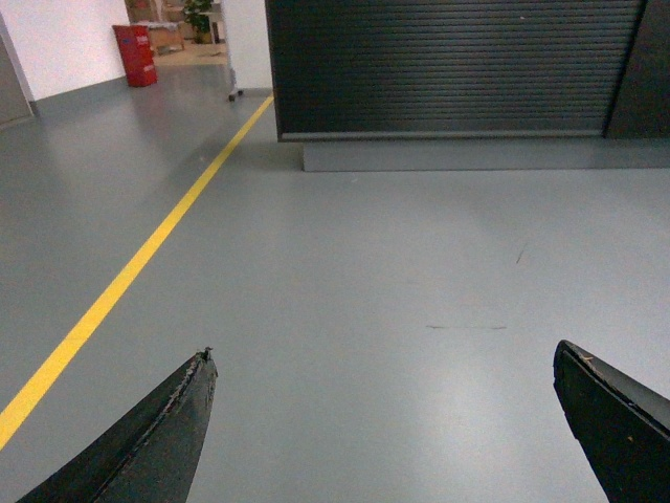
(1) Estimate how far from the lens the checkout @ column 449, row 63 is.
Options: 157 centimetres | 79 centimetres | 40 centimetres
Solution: 157 centimetres
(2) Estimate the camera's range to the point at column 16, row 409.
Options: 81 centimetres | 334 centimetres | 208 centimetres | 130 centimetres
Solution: 81 centimetres
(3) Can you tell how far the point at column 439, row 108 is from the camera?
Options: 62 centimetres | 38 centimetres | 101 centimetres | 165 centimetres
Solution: 165 centimetres
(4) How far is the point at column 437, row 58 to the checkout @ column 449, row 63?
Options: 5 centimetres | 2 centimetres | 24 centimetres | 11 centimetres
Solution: 5 centimetres
